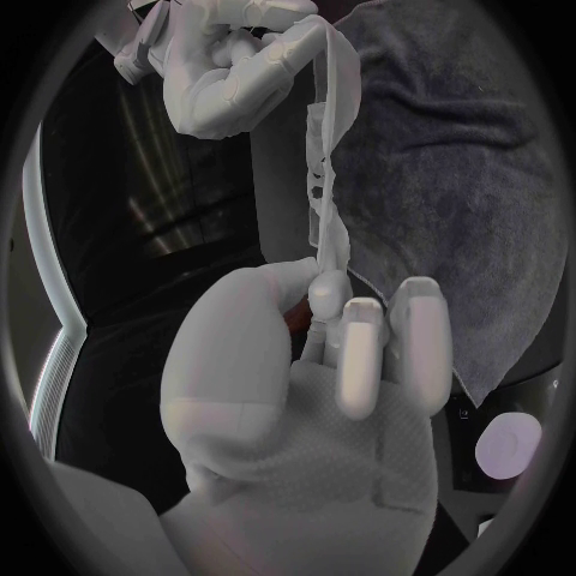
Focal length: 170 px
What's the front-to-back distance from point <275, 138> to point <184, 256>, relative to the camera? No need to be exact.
approx. 75 cm
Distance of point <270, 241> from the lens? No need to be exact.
approx. 49 cm
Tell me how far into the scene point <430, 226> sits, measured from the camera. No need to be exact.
approx. 11 cm
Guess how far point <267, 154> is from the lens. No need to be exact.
approx. 36 cm
